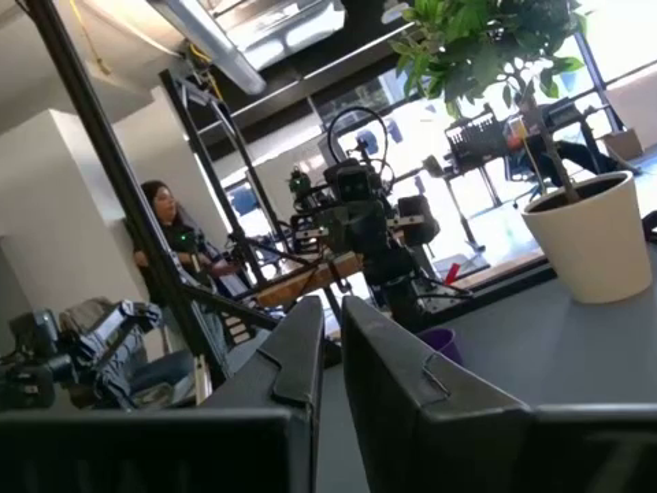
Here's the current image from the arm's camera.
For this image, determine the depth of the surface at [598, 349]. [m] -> The surface at [598, 349] sits about 0.512 meters away.
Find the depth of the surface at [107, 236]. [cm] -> Roughly 396.6 centimeters.
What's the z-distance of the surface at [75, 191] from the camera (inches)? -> 156.7 inches, roughly.
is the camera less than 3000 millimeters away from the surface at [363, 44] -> No
